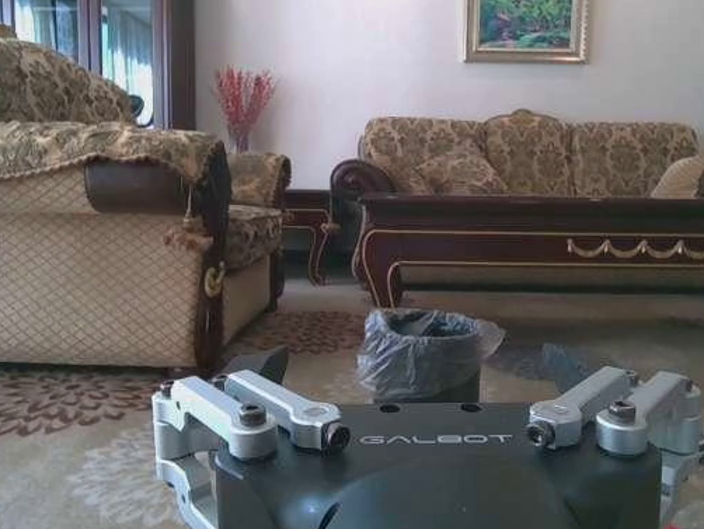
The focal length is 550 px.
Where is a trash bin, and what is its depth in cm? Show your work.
Position in the image: (420, 355)
Edge pixels: (358, 355), (488, 355)
Apparent span = 488 - 358 = 130 px
Physical span ≈ 25.2 cm
Distance from the camera = focal length · physical span / apparent span = 550 · 25.2 / 130 = 106.6 cm
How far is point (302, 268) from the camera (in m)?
3.44
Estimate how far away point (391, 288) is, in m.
1.64
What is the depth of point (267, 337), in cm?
195.1
